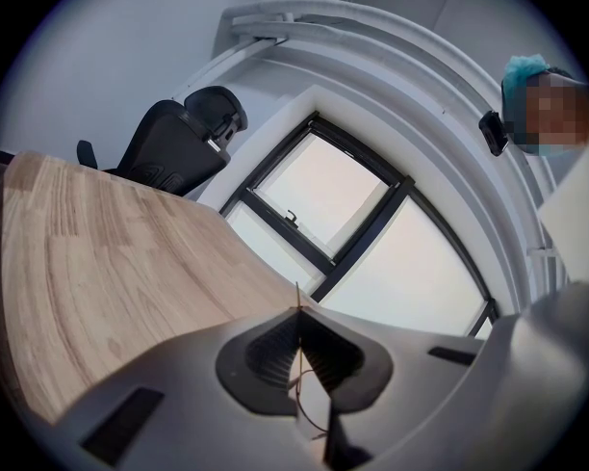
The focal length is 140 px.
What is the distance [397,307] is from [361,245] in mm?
586

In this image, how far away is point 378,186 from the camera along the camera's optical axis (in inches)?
36.46

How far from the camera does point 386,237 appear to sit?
0.910 meters

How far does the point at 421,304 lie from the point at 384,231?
665mm

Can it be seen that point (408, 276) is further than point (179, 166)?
Yes

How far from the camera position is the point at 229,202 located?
93.6 cm

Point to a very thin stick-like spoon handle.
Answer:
(298, 300)

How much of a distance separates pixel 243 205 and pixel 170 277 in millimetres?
869

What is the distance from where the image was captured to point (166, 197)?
0.374 m

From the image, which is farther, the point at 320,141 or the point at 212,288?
the point at 320,141

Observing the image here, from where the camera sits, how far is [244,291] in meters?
0.332

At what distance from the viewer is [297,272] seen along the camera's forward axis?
946mm

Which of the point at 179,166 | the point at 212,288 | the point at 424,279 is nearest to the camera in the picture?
the point at 212,288

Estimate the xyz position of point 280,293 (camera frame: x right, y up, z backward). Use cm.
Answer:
(-4.7, -19.2, -46.1)

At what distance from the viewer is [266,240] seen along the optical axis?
3.210 feet

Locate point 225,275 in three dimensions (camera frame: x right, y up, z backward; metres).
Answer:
(-0.167, -0.098, -0.325)

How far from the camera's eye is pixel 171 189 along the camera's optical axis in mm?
557

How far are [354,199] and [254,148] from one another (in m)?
0.731
